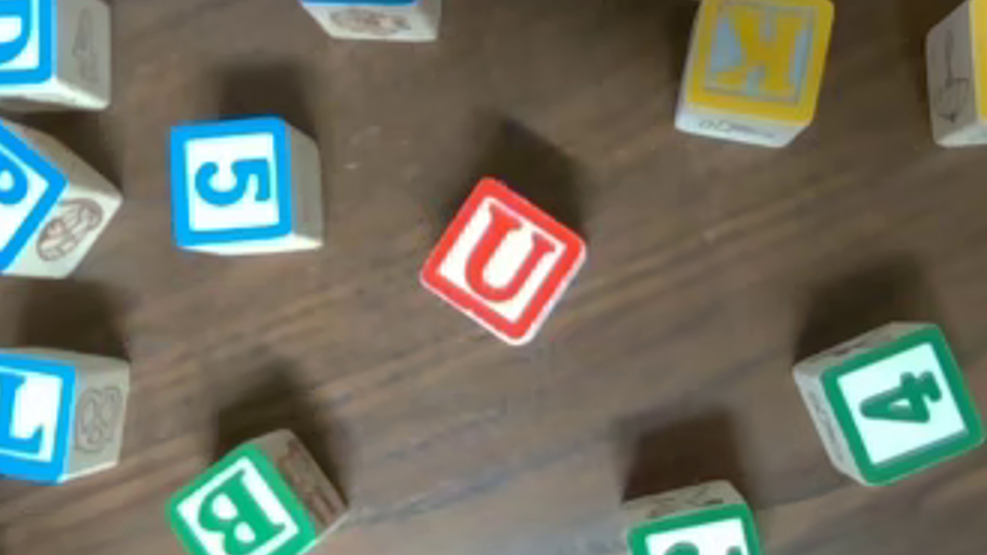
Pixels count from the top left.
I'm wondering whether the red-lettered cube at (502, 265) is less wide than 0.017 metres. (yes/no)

no

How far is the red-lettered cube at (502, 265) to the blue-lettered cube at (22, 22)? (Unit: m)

approximately 0.14 metres

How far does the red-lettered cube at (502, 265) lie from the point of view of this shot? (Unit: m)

approximately 0.23 metres

